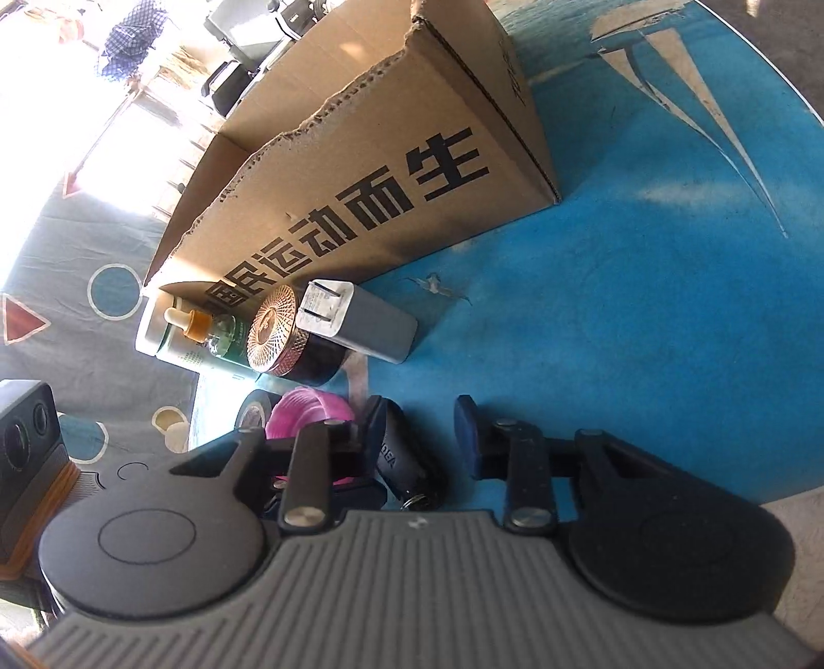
If I tell someone standing where the camera is to look left of the dropper bottle located at column 205, row 329 to find the charger located at column 360, row 329, is that correct advice?
no
If every pixel's y is replaced by the image height minus y, which side of the white cylinder located at column 154, row 329 does the charger located at column 360, row 329 land on, right or left?
right
